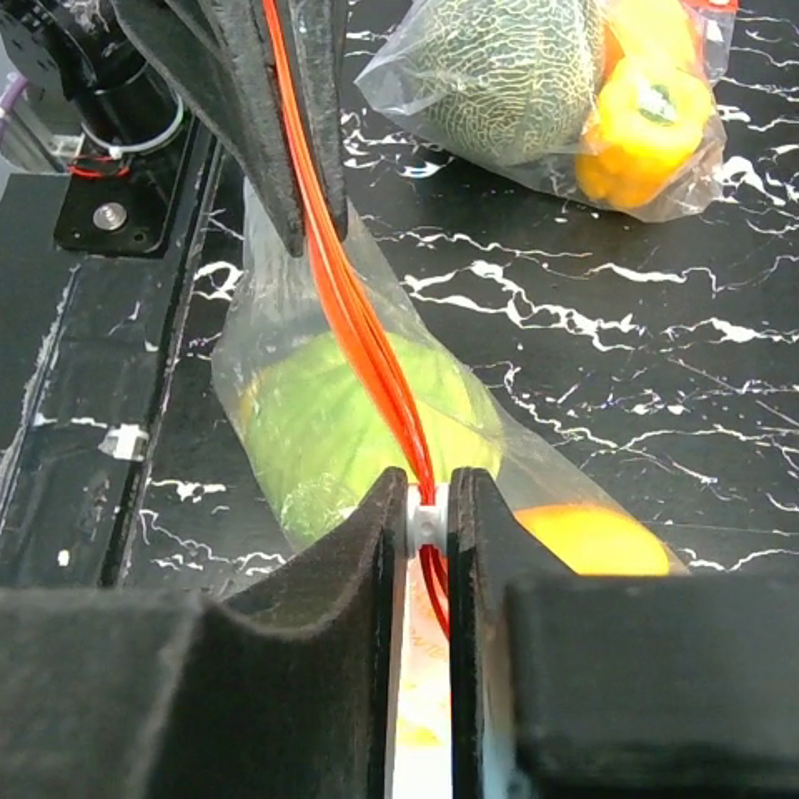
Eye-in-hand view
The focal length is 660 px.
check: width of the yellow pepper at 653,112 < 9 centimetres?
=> yep
